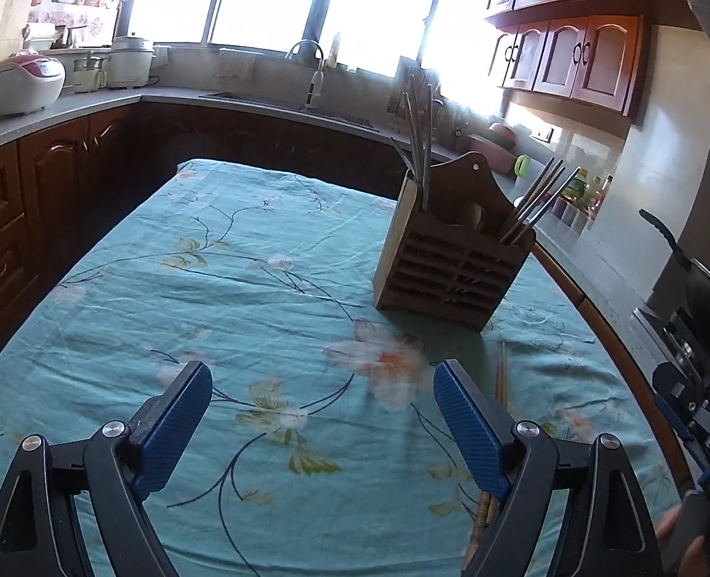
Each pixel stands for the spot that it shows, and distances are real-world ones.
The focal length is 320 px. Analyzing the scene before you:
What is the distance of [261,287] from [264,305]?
2.6 centimetres

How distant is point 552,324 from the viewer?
45.2 cm

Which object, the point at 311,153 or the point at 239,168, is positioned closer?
the point at 239,168

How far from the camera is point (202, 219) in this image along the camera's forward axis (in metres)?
0.39

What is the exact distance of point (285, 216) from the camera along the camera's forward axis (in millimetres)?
466

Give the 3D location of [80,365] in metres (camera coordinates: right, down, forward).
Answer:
(-0.202, 0.061, 0.173)

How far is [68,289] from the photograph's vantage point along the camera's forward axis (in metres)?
0.22

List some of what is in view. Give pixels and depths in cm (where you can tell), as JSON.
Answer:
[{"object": "sink tap", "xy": [315, 78], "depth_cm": 128.4}, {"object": "teal flowered tablecloth", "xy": [177, 299], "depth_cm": 26.6}, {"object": "wooden utensil holder", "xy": [450, 273], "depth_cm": 32.8}, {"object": "black pan", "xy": [703, 289]}]

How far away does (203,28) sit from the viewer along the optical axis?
1.14m

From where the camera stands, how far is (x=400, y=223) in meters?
0.32

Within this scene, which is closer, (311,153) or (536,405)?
(536,405)

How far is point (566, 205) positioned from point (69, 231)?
72.47 inches

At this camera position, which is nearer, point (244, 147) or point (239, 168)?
point (239, 168)

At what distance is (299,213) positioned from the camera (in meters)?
0.49

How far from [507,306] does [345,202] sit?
33.0 cm

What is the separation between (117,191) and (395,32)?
1.56m

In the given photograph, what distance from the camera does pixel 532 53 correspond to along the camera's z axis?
39.48 inches

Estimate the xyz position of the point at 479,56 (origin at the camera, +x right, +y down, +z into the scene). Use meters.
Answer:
(0.742, -1.274, 1.377)
